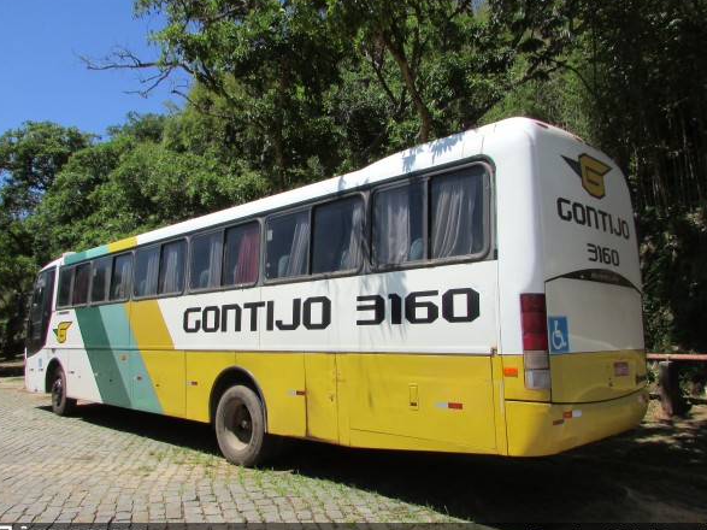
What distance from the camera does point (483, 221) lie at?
4.52m

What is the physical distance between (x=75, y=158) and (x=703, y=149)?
20.6m

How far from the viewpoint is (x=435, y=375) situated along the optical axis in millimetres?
4653

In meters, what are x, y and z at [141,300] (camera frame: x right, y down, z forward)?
(-3.13, 0.52, 8.35)

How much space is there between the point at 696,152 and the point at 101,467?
10.9 metres

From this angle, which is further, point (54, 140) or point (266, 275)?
point (54, 140)

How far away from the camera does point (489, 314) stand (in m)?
4.36

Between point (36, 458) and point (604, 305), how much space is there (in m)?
6.81

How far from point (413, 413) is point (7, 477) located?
455cm

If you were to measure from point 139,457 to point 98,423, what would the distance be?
10.6ft

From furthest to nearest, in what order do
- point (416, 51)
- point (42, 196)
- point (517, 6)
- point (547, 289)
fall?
point (42, 196) → point (416, 51) → point (517, 6) → point (547, 289)

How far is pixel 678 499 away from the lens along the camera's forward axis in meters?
5.25

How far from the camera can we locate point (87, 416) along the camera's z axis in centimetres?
1066

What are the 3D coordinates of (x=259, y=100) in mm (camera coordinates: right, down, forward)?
(-1920, -3359, 11644)

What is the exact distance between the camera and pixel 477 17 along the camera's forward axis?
44.4 feet

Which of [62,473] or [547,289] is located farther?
[62,473]

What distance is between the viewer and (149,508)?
496cm

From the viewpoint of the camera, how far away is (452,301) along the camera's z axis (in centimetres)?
461

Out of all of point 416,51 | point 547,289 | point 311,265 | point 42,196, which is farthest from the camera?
point 42,196

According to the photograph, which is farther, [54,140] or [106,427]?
[54,140]

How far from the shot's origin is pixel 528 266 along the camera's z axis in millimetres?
4218

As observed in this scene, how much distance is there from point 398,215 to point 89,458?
509cm

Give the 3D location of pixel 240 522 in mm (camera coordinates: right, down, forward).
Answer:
(-931, 2116, 4640)
